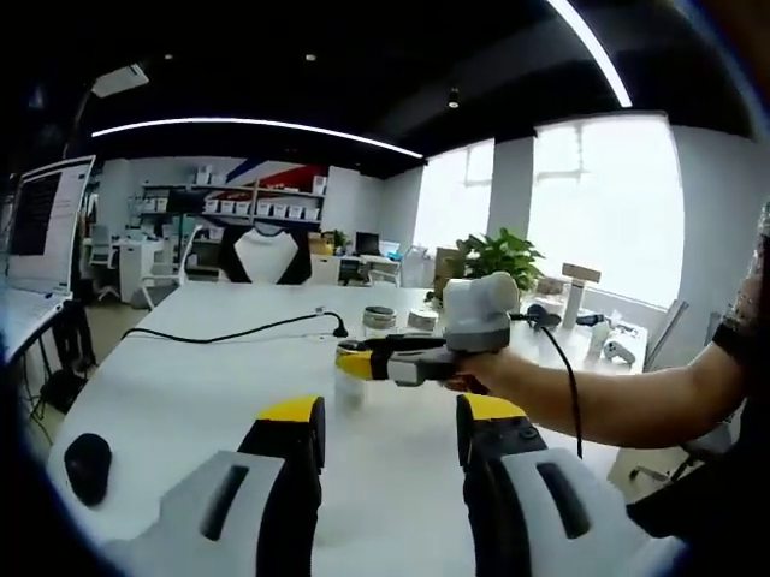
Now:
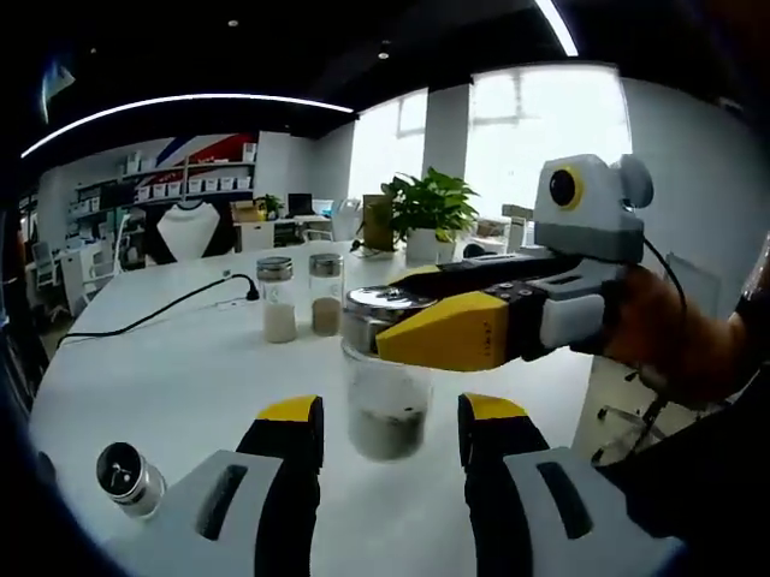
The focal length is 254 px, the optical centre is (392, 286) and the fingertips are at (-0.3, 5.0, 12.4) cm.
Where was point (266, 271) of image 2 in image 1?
[372, 319]
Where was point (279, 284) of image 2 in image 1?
[380, 331]
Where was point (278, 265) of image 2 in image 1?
[383, 315]
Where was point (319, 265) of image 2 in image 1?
[418, 319]
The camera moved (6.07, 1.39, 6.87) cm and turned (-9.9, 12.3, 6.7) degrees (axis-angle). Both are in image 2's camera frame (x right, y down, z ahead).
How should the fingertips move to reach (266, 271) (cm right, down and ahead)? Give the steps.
In image 1: (372, 319)
Lens distortion: too large to triangulate
Depth: about 31.8 cm
Right of the camera: about -17.4 cm
Down from the camera: about -2.1 cm
Offset = (right, down, depth) - fingertips = (-17.4, -2.1, 31.8) - (-0.3, 5.0, 12.4) = (-17.1, -7.1, 19.4) cm
Between the fingers? no
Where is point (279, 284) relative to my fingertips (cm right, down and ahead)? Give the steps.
In image 1: (380, 331)
Lens distortion: too large to triangulate
Depth: about 33.0 cm
Right of the camera: about -15.8 cm
Down from the camera: about -0.3 cm
Offset = (right, down, depth) - fingertips = (-15.8, -0.3, 33.0) - (-0.3, 5.0, 12.4) = (-15.5, -5.3, 20.6) cm
Between the fingers? no
